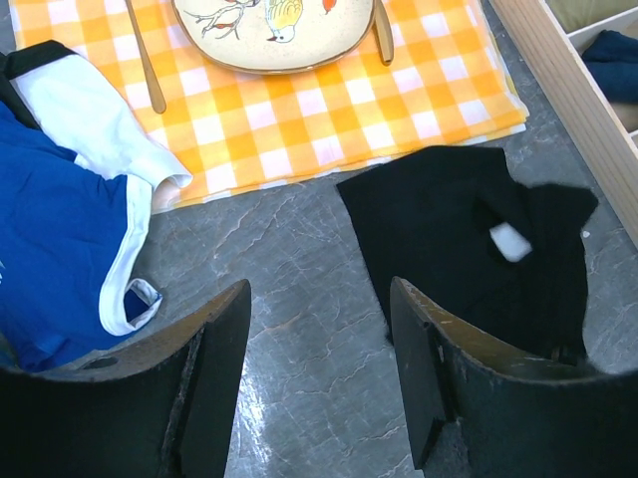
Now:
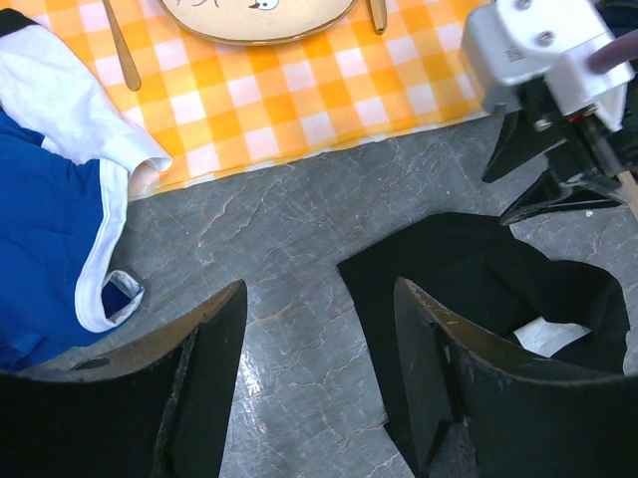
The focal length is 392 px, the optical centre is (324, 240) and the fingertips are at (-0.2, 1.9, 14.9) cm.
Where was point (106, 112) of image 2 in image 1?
[133, 132]
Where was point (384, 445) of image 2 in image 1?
[387, 455]
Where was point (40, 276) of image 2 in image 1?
[68, 281]
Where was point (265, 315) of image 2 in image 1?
[275, 324]
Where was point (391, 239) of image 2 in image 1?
[396, 254]
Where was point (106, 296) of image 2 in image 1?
[127, 302]
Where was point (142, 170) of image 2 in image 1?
[164, 186]
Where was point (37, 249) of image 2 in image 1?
[66, 256]
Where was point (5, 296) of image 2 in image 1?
[35, 299]
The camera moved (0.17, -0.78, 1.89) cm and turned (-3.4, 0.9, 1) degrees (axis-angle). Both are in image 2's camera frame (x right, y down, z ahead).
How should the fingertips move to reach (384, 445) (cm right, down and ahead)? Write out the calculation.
Same point in image 1: (387, 455)
Lens distortion: small
Corrected for the turn = (387, 455) rotated by (3.4, -0.9, -1) degrees = (382, 424)
Parallax in y = 424 - 445 = -21 px
Pixels from centre = 424 - 240 = 184 px
Depth = (focal length * move down - pixels from centre * move ahead) / parallax = (392 * (-0.78) - 184 * 1.89) / (-21) = (-305.76 - 347.76) / (-21) = -653.52 / (-21) = 31.1 cm
Right of the camera ≈ 4.8 cm
Down from the camera ≈ 16.5 cm
From the fingertips = (right, down, depth) - fingertips = (4.8, 16.5, 31.1) - (-0.2, 1.9, 14.9) = (5.0, 14.6, 16.2) cm
Is that point where the fingertips would close? no
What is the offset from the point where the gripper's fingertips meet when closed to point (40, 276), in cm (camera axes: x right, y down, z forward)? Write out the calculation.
Same point in image 1: (68, 281)
Lens distortion: small
Corrected for the turn = (68, 281) rotated by (3.4, -0.9, -1) degrees = (61, 262)
Parallax in x = 61 - 40 = 21 px
Pixels from centre = 61 - 324 = -263 px
Depth = (focal length * move right - pixels from centre * move ahead) / parallax = (392 * 0.17 - (-263) * 1.89) / 21 = (66.64 - (-497.07)) / 21 = 563.71 / 21 = 26.8 cm
Right of the camera ≈ -19.7 cm
Down from the camera ≈ 2.5 cm
From the fingertips = (right, down, depth) - fingertips = (-19.7, 2.5, 26.8) - (-0.2, 1.9, 14.9) = (-19.5, 0.6, 11.9) cm
Is that point where the fingertips would close? no
